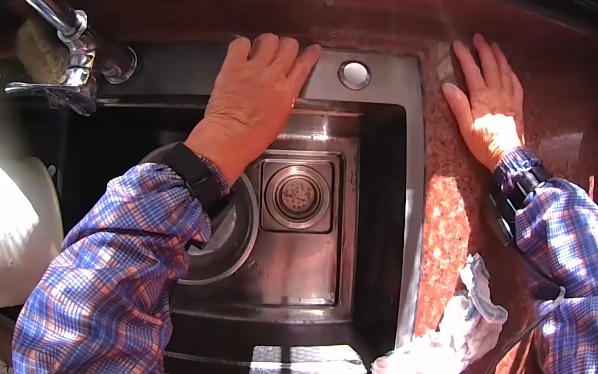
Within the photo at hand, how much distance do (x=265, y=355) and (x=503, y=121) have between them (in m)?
0.457

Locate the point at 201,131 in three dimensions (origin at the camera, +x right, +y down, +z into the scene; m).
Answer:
(-0.089, -0.049, 0.286)

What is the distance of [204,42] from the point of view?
0.364 m

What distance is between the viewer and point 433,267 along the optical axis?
1.190 ft

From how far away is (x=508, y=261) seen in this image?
0.363 metres

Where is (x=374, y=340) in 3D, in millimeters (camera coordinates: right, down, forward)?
(112, 242, 459)

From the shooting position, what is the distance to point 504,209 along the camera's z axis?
310 millimetres

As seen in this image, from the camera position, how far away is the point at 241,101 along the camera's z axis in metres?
0.293

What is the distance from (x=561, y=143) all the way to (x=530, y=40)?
0.165 m

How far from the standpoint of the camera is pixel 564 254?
0.220 metres

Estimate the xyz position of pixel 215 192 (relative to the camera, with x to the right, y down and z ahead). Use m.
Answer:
(-0.073, 0.006, 0.278)

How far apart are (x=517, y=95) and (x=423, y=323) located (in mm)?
315

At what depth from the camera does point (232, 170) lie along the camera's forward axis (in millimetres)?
294

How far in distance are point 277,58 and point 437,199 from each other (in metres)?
0.240

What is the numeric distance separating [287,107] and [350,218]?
305 millimetres

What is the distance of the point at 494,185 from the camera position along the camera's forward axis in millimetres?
330

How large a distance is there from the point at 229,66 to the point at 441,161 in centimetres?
26.0

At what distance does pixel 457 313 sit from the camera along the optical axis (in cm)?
35.0
